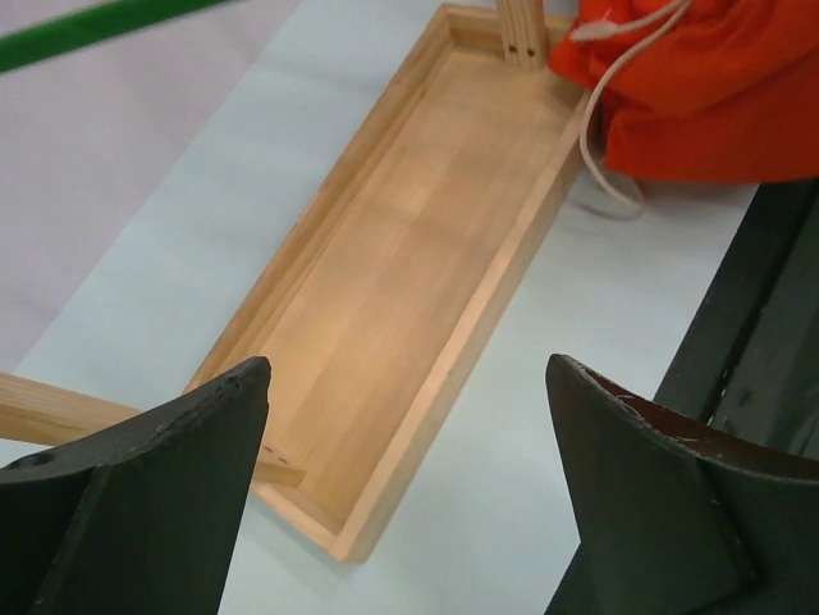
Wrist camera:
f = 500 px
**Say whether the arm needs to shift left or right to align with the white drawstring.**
right

